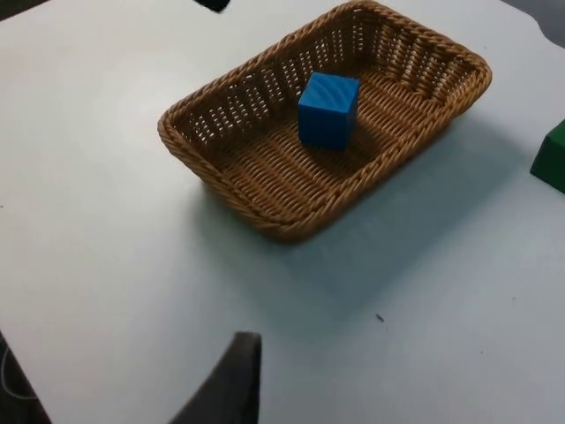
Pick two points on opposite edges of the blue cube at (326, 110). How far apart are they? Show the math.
True span ≈ 7.0 cm
Endpoints: (321, 145), (333, 75)
Apparent span = √((333 − 321)² + (145 − 75)²) = 71 px
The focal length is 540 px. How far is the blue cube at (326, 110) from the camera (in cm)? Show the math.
Depth = focal length × true span ÷ apparent span = 540 × 7.0 ÷ 71 = 53.2 cm
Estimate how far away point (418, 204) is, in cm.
52.1
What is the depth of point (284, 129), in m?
0.580
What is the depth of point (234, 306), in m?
0.462
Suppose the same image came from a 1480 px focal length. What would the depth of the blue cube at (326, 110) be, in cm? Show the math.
Depth = focal length × true span ÷ apparent span = 1480 × 7.0 ÷ 71 = 145.9 cm
